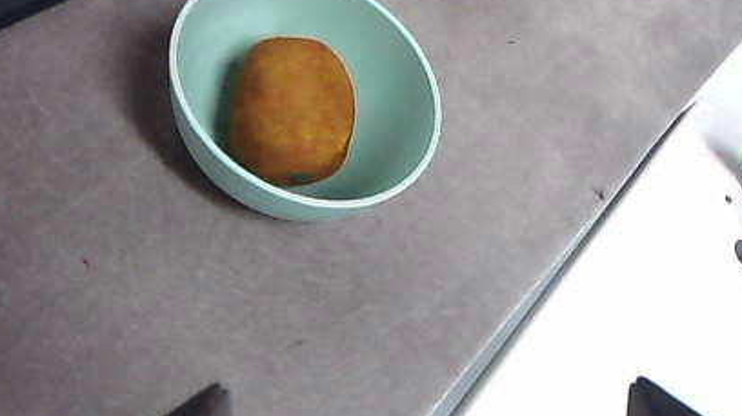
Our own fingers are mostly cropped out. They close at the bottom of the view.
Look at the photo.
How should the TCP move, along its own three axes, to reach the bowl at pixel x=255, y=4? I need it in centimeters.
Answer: 8.2 cm to the left, 2.5 cm up, 28.1 cm forward
